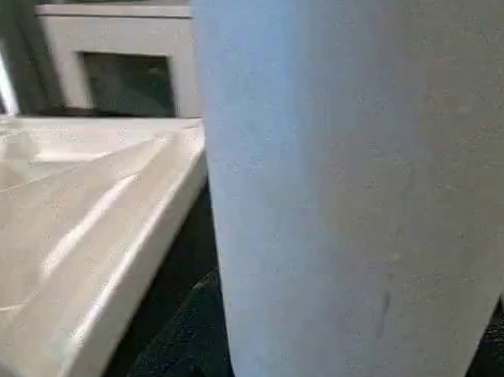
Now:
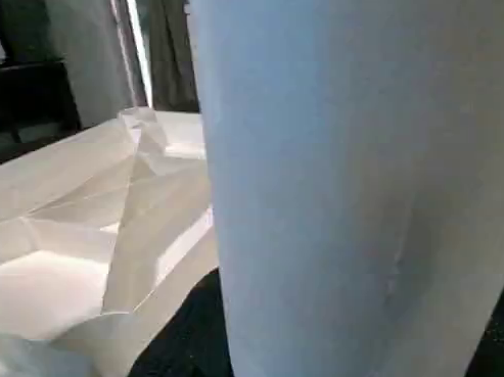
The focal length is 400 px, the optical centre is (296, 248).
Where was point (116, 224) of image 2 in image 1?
out of view
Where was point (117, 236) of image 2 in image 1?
out of view
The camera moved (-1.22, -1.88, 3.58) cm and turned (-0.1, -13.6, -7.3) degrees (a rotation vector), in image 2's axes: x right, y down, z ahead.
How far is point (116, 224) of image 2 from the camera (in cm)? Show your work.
Match in image 1: out of view, so can't triangulate
Depth ≈ 28.4 cm
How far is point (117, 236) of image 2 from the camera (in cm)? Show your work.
Match in image 1: out of view, so can't triangulate
Depth ≈ 25.6 cm
